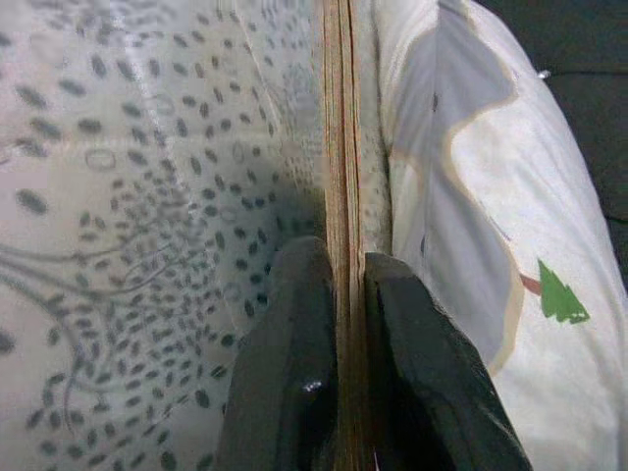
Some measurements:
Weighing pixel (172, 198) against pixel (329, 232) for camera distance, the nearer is pixel (329, 232).
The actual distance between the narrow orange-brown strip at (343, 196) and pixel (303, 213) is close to 5.8 inches.
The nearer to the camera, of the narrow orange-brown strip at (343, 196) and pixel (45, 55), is the narrow orange-brown strip at (343, 196).
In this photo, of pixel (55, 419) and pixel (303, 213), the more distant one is pixel (303, 213).
